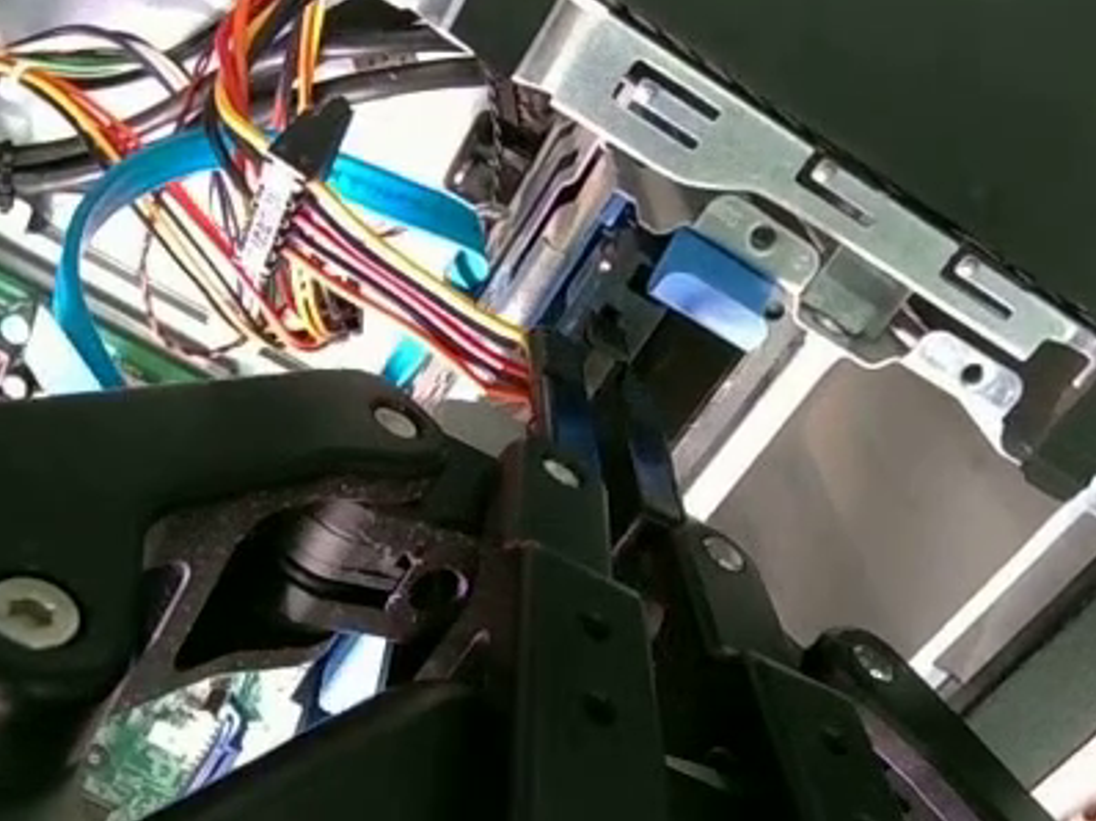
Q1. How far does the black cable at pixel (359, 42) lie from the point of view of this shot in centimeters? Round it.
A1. 21 centimeters

